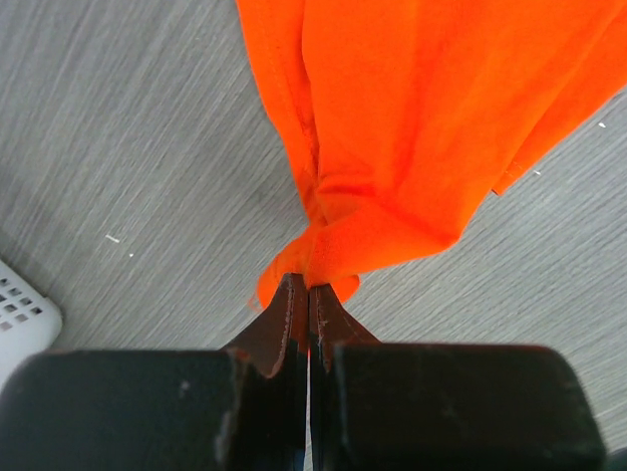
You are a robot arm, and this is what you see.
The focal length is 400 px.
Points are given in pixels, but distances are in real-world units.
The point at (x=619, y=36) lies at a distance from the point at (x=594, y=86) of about 21 mm.
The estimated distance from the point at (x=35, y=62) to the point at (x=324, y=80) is 193 mm.
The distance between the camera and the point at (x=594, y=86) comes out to 179 mm.
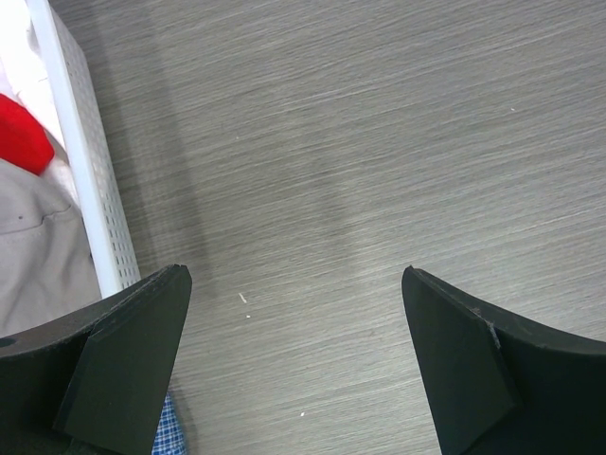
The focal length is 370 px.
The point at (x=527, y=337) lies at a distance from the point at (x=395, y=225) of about 260 mm.
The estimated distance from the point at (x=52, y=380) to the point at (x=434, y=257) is 309 mm.
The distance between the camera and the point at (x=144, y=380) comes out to 107 mm.
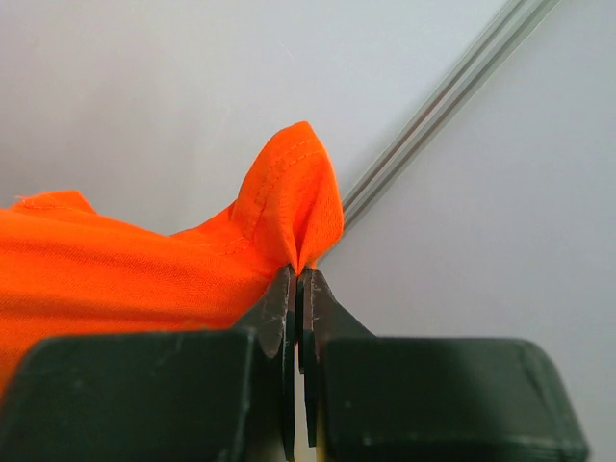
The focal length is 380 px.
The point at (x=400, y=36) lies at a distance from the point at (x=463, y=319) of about 356 mm.
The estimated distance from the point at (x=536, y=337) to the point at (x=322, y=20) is 415 mm.
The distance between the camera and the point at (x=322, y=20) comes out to 419 mm.
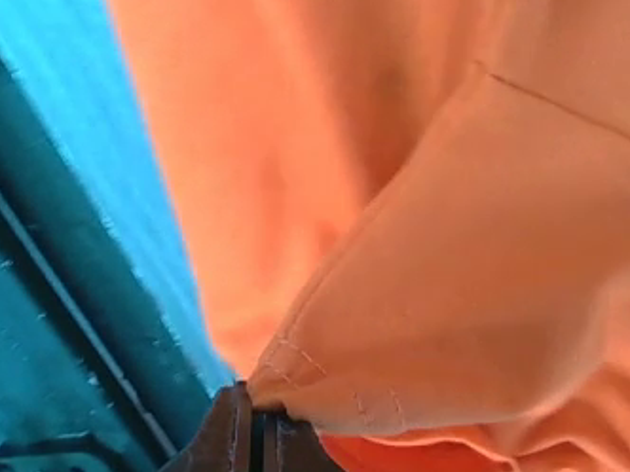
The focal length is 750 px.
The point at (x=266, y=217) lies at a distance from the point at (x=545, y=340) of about 75 mm.
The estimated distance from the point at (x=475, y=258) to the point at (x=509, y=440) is 56 mm.
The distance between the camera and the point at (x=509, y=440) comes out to 189 mm.
